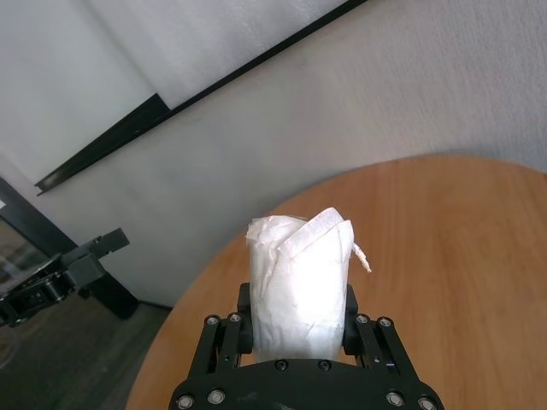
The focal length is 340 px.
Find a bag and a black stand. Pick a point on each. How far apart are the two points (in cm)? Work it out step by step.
Bag: pixel (299, 283), depth ≈ 12.8 cm
Black stand: pixel (60, 273), depth ≈ 28.6 cm
Gap across the image ≈ 19.4 cm
Depth gap = 28.6 − 12.8 = 15.8 cm
Distance = √(gap across the image² + depth gap²) = √(19.4² + 15.8²) = 25.0 cm
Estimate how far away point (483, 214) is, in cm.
36.8
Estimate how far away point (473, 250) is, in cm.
34.0
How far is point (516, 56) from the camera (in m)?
0.38
